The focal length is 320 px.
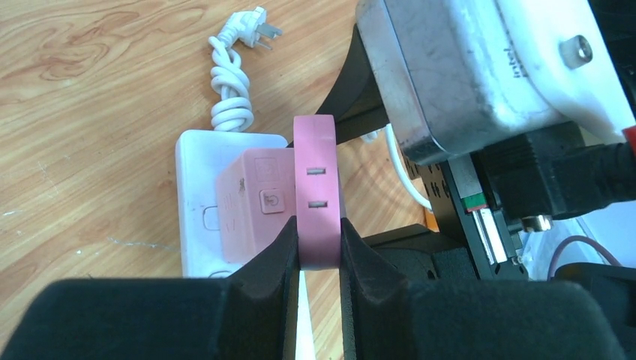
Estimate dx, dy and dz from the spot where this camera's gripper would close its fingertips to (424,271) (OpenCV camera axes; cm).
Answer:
(4.0, 1.5, -2.5)

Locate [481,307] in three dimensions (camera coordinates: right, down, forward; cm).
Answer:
(1.6, 1.3, 3.3)

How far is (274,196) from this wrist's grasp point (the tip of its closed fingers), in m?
0.03

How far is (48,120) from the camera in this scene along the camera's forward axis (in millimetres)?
199

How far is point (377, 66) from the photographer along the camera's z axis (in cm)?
6.8

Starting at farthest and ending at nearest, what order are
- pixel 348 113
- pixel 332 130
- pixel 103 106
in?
pixel 103 106 → pixel 348 113 → pixel 332 130

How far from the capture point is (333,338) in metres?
0.26

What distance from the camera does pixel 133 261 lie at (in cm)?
20.4

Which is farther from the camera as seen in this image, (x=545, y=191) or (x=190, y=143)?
(x=190, y=143)

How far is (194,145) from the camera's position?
21.1 cm

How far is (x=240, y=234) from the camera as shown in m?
0.17

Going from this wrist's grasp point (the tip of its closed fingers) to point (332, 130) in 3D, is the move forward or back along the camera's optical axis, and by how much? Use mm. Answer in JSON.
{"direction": "back", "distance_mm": 22}

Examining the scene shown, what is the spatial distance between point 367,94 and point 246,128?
15.0 cm

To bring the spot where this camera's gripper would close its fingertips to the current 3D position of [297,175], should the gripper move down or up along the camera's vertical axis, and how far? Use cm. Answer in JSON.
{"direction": "up", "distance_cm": 2.2}

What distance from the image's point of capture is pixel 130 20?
0.24m

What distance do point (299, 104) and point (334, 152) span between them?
0.614ft

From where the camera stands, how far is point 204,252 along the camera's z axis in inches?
7.83

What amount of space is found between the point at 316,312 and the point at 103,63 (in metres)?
0.24

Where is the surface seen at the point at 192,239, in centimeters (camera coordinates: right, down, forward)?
(-8.0, 3.4, 19.8)

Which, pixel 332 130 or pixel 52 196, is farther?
pixel 52 196

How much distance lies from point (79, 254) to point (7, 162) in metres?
0.07

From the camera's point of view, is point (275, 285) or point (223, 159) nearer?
point (275, 285)

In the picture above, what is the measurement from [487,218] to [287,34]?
0.27 metres

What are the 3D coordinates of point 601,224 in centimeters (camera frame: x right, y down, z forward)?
(44.4, 6.6, 51.2)

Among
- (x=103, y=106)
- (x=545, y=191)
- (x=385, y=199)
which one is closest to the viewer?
(x=545, y=191)

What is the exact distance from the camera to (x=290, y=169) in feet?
0.54
